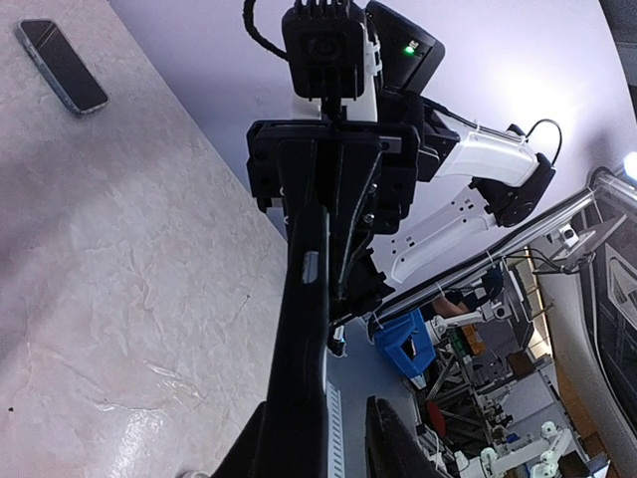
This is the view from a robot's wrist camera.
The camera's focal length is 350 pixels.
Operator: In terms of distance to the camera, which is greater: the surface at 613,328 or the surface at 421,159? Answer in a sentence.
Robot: The surface at 613,328 is the farther one.
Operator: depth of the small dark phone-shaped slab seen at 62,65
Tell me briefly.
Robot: Estimated at 0.285 meters.
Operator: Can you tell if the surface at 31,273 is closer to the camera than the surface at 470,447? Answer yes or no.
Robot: yes
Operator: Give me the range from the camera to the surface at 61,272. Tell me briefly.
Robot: 0.215 meters or so.
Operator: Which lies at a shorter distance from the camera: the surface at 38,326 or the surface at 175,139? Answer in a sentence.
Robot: The surface at 38,326 is closer to the camera.
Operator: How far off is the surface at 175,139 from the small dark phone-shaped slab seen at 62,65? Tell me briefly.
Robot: Roughly 0.218 meters.
